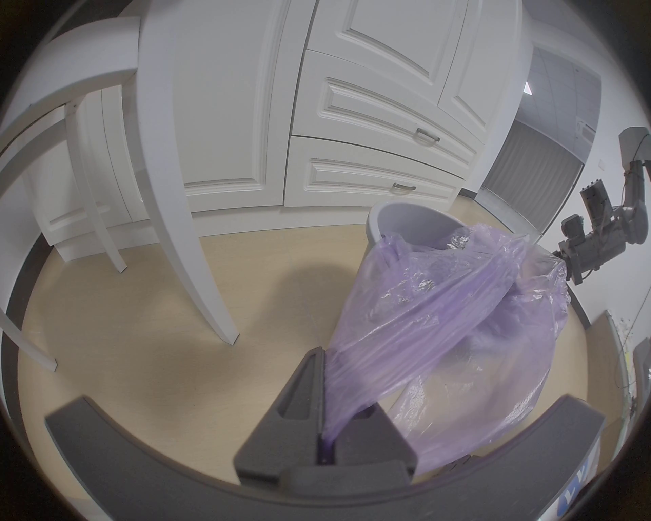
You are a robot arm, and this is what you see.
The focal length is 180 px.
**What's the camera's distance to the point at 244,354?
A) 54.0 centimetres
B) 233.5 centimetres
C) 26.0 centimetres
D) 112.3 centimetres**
C

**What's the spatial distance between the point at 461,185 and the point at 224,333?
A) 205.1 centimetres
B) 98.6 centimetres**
B

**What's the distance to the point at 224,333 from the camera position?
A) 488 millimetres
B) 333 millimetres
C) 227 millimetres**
C

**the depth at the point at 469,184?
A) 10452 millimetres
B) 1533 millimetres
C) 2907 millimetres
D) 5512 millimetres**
B

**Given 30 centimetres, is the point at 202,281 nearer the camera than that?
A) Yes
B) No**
A

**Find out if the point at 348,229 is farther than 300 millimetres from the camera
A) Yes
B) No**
A

